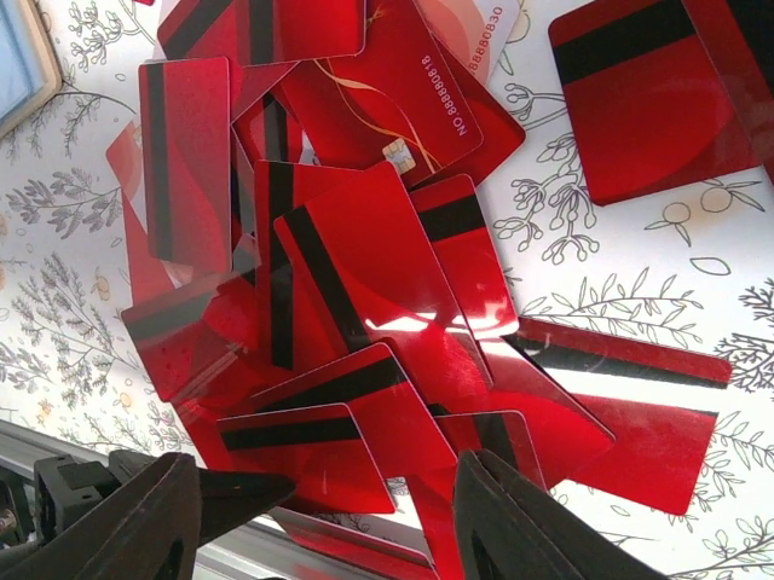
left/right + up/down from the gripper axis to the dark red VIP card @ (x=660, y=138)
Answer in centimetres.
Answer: 8.6 centimeters to the right and 5.1 centimeters up.
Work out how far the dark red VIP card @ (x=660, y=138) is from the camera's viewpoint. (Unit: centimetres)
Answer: 13.6 centimeters.
